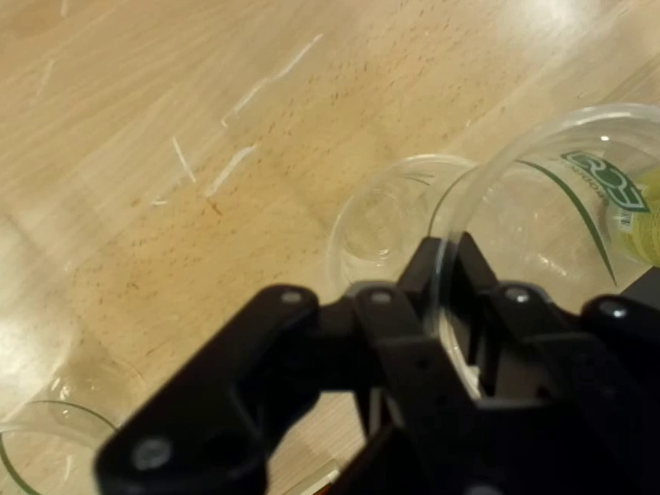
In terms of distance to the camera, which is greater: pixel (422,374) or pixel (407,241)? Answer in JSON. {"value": "pixel (407,241)"}
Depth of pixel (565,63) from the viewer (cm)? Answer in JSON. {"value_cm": 35.2}
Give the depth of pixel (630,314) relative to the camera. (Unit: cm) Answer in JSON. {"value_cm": 11.6}
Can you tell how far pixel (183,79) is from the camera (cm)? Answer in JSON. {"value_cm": 32.1}
